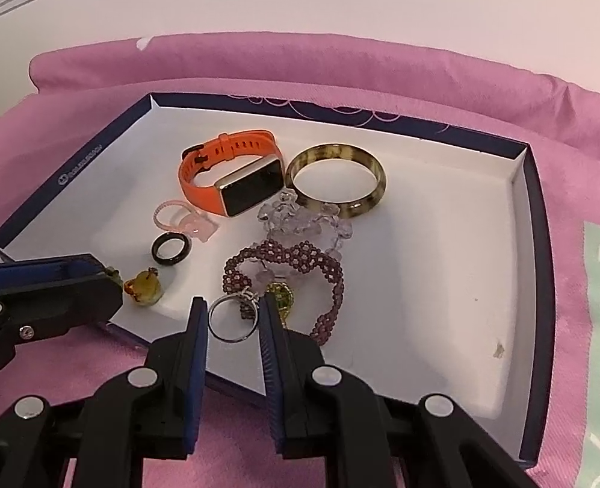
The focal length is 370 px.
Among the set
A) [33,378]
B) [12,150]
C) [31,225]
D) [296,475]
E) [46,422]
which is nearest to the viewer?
[46,422]

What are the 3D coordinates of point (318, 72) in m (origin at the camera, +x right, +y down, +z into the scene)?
(0.021, -0.150, 0.303)

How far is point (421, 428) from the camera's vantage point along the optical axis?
2.75 inches

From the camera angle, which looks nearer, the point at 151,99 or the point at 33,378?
the point at 33,378

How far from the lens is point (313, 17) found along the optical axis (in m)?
0.289

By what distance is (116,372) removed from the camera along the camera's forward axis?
0.151 meters

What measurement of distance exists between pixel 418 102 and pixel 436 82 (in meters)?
0.047

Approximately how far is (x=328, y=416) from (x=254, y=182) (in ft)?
0.497

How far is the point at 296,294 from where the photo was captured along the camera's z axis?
173 millimetres

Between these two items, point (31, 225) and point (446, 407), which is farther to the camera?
point (31, 225)

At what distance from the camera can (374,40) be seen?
0.283 m

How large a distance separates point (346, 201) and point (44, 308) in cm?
16.5

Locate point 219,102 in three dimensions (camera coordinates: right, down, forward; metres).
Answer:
(-0.059, -0.108, 0.261)

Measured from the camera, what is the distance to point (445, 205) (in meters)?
0.206

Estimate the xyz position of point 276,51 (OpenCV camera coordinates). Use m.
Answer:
(-0.016, -0.176, 0.307)

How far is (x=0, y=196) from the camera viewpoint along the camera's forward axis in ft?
0.799

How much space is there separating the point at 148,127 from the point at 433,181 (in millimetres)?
222

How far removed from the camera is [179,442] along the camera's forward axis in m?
0.065

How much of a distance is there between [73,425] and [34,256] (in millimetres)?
174

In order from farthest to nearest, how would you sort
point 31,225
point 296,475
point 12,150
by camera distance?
point 12,150 > point 31,225 > point 296,475

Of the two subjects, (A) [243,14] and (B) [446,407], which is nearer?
(B) [446,407]

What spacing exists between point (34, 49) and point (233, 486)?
2.189 ft

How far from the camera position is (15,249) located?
182mm
